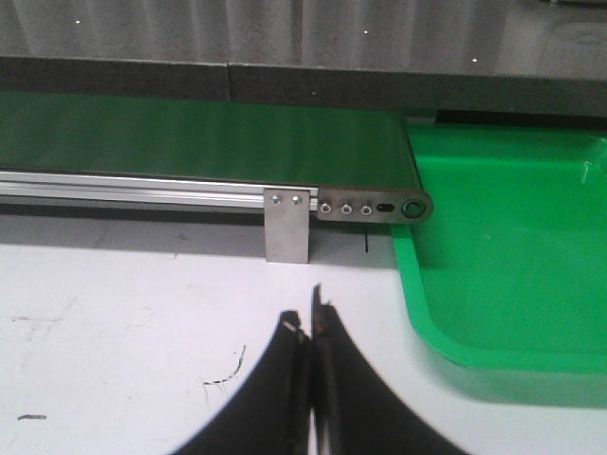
Q1. Tool tip moves 40 cm along its heading. Still short of the green tray at pixel (505, 269) afterwards?
A1. Nope.

Q2. how far left-right is the green tray at pixel (505, 269) relative to the hand
Answer in a sentence.
A2. With respect to the gripper tips, the lateral displacement of the green tray at pixel (505, 269) is 15.4 cm right.

